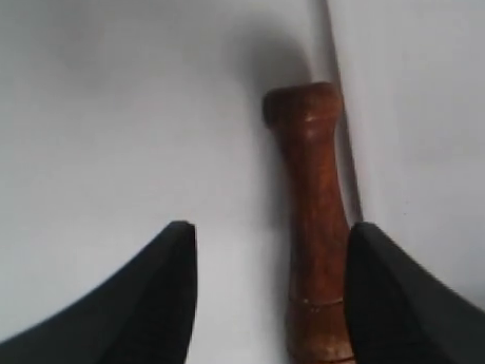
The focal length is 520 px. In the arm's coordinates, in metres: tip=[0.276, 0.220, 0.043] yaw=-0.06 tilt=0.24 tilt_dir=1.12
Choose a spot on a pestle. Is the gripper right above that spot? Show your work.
Pestle: at (311, 227)
Spot straight below the gripper: (252, 214)
Gap right in the picture ≈ 0.016 m
Gap up in the picture ≈ 0.002 m
Picture right, in the arm's axes = (cos(yaw), sin(yaw)) = (cos(-0.06), sin(-0.06)) = (0.998, -0.060)
Picture up, in the arm's axes = (-sin(yaw), cos(yaw)) = (0.060, 0.998)
Move = gap right * picture right + gap up * picture up = 0.016 * (0.998, -0.060) + 0.002 * (0.060, 0.998) = (0.016, 0.001) m
Goal = tip + move = (0.276, 0.220) + (0.016, 0.001) = (0.292, 0.221) m
Distance to move = sqrt(0.016^2 + 0.001^2) = 0.016 m
Lined up (within 0.02 m)? 0.016 < 0.02, so yes
